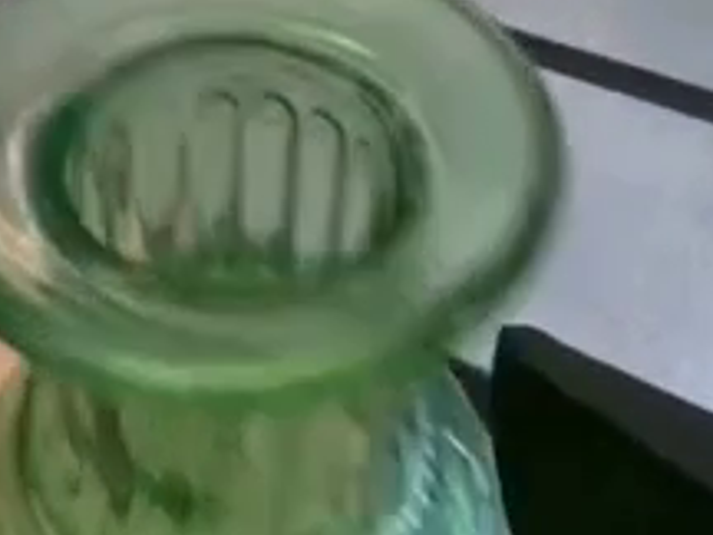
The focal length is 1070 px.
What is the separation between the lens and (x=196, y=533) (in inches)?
4.01

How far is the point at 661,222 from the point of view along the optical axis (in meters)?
1.595

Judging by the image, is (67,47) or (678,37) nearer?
(67,47)

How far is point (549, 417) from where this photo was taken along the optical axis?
0.320 feet

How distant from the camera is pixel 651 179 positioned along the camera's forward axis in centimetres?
164.3

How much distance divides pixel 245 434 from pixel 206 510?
0.037 ft

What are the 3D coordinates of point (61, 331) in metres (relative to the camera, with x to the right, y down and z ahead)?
(-0.022, 0.005, 0.079)

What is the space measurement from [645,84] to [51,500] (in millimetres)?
1754

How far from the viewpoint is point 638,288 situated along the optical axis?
1521mm

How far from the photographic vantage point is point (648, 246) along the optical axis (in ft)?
5.144

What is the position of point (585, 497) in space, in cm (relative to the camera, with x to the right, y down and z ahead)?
(1.7, 1.8, 9.3)

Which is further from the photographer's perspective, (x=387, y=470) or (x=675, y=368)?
(x=675, y=368)

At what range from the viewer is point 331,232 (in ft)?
0.273

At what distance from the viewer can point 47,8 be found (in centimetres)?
9.0

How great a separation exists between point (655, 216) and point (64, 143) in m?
1.577

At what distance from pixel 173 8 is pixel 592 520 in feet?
0.177

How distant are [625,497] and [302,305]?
0.029 meters

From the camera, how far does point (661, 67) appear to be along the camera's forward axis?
5.891 feet

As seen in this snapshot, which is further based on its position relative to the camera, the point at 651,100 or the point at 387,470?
the point at 651,100

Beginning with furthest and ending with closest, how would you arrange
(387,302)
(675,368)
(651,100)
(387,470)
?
(651,100), (675,368), (387,470), (387,302)

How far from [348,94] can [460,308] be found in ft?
0.068

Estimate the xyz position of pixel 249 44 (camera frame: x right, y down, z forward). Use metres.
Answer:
(-0.009, -0.019, 0.091)

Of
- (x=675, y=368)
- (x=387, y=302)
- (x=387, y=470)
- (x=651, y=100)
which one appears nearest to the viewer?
(x=387, y=302)
